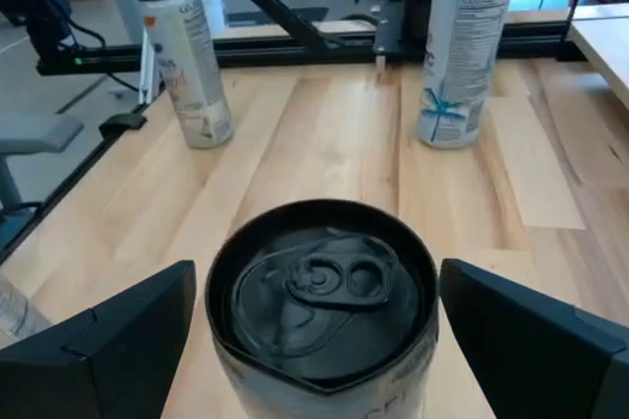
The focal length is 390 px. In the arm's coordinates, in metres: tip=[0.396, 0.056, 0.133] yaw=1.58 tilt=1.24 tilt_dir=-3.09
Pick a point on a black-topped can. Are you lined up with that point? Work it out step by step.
Black-topped can: at (322, 303)
Going straight down, the gripper lands at: (323, 272)
Gap right in the picture ≈ 0.000 m
Gap up in the picture ≈ -0.018 m
Picture right, in the arm's axes = (cos(yaw), sin(yaw)) = (cos(1.58), sin(1.58)) = (-0.009, 1.000)
Picture up, in the arm's axes = (-sin(yaw), cos(yaw)) = (-1.000, -0.009)
Move = gap right × picture right + gap up × picture up = 0.000 × (-0.009, 1.000) + (-0.018) × (-1.000, -0.009) = (0.018, 0.000) m
New position = tip + move = (0.396, 0.056) + (0.018, 0.000) = (0.414, 0.056) m
Length of the move = √(0.018² + 0.000²) = 0.018 m
Lined up (within 0.02 m)? 0.018 < 0.02, so yes
